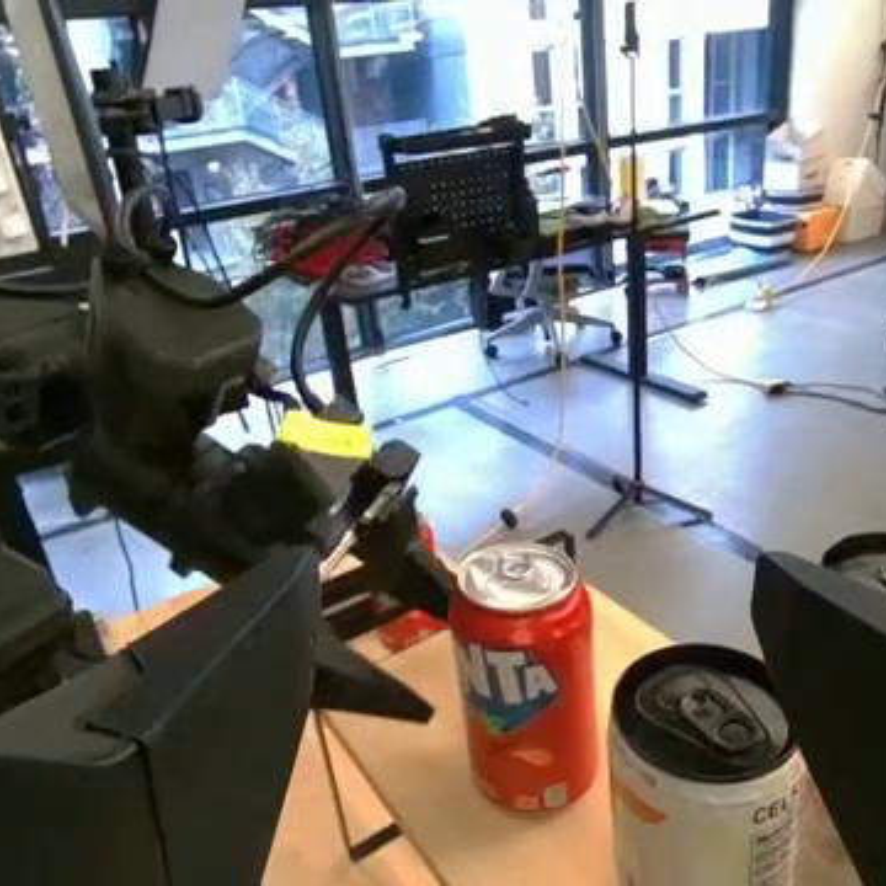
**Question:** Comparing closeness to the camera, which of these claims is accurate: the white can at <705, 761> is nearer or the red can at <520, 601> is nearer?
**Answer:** the white can is nearer

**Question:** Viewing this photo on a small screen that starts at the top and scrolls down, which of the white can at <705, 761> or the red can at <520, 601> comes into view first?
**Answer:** the red can

